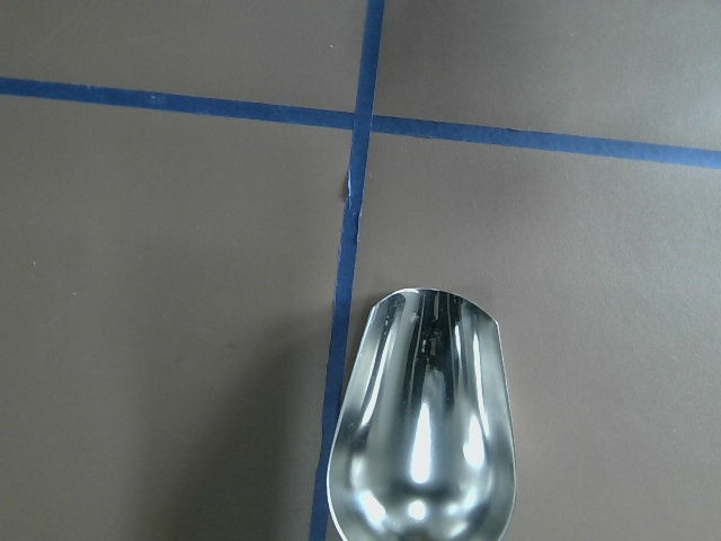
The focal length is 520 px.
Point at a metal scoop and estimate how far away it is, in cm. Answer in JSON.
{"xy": [421, 468], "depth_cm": 28.9}
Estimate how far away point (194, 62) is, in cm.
30.3
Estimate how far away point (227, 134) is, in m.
0.304
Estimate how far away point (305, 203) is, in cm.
30.5
